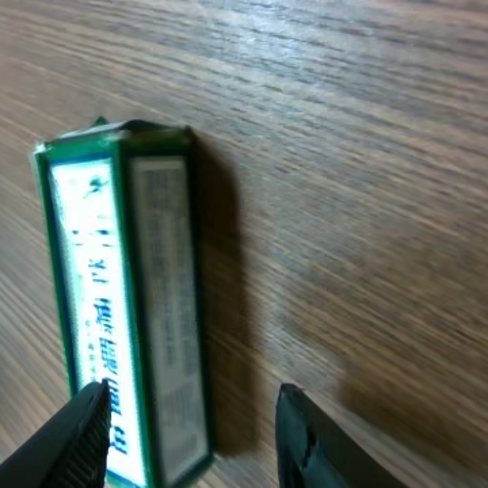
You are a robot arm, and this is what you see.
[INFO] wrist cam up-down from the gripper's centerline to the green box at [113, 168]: up: 0.046 m
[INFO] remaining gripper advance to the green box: 0.023 m
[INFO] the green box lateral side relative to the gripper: left
